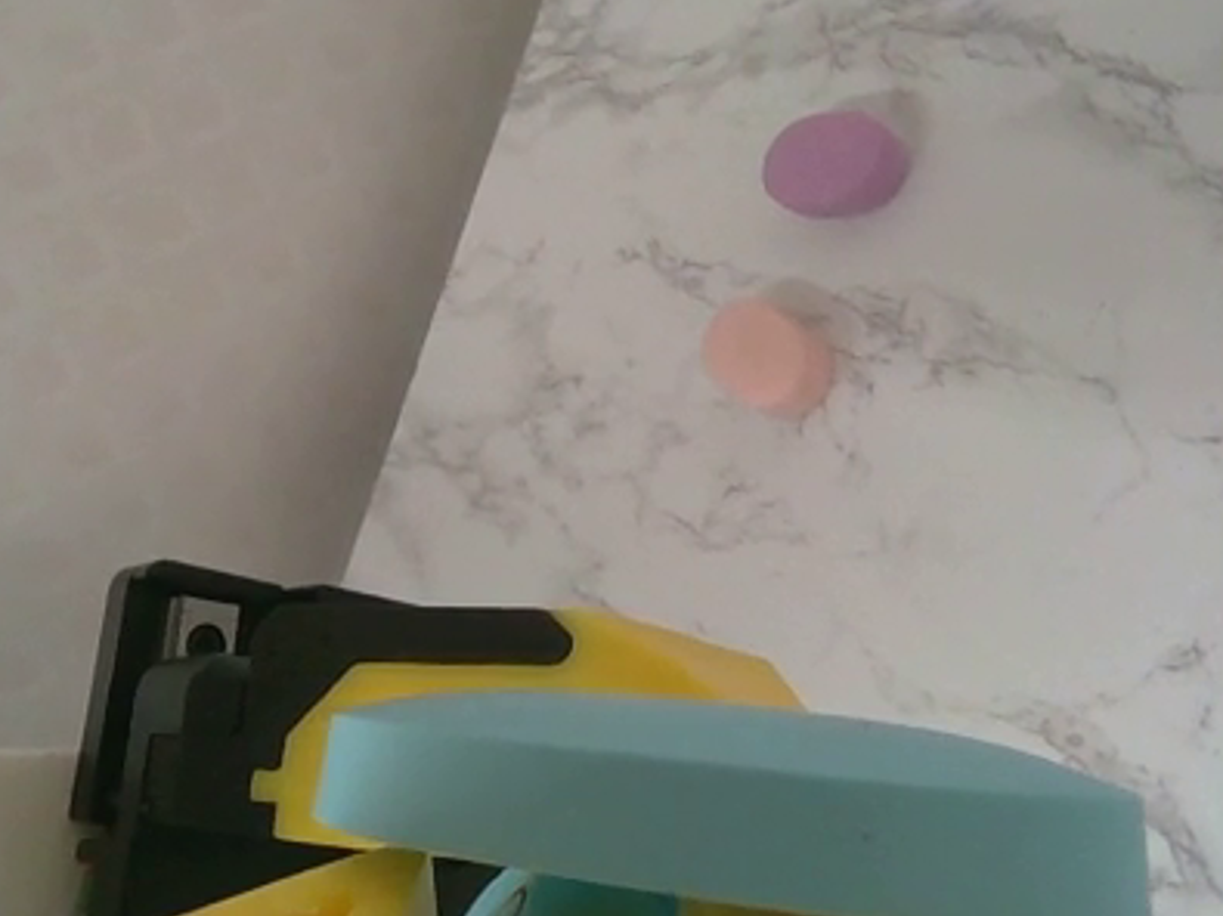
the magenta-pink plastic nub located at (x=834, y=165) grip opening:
63 millimetres.
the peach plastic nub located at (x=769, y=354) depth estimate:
504 millimetres.
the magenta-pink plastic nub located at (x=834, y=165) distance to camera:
503 millimetres.
